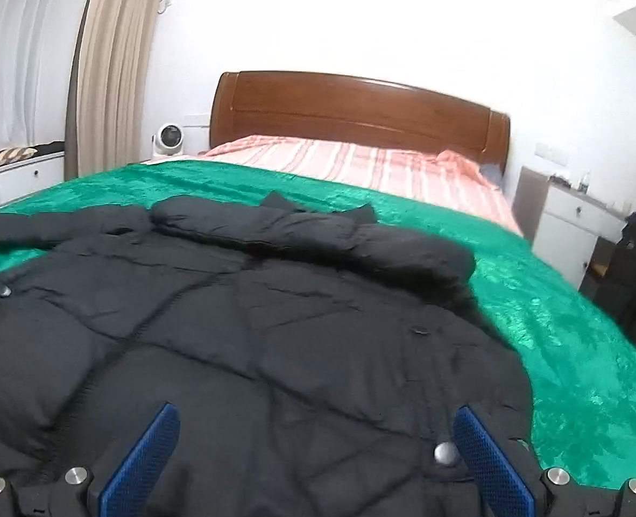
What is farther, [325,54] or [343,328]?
[325,54]

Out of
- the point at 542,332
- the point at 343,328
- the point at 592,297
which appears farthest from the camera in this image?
the point at 592,297

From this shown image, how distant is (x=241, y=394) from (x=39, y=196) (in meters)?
0.87

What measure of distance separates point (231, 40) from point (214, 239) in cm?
195.3

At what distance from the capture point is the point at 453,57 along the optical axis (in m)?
1.51

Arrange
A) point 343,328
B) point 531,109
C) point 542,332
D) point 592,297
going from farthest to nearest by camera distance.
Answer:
point 531,109 > point 592,297 > point 542,332 > point 343,328

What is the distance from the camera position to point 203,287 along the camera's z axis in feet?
0.84

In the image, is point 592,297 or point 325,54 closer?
point 592,297

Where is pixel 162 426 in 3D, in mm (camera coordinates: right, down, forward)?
(-50, 52, 88)

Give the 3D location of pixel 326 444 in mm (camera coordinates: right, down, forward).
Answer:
(4, 83, 133)

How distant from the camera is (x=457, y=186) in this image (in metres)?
1.44

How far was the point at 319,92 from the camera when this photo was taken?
1.70 m

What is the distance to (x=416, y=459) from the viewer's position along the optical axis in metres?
0.13

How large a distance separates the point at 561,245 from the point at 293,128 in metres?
1.52

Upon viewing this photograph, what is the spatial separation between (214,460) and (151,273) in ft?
0.67

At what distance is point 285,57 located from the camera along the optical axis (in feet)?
5.59

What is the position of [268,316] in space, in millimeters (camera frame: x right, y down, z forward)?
(-34, 40, 227)

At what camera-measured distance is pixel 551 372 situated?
0.846 feet

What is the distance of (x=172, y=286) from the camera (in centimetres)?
25.2

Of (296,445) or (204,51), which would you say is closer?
(296,445)

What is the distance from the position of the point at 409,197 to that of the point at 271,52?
4.210ft

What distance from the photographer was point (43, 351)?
149 mm

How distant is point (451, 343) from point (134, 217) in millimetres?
415
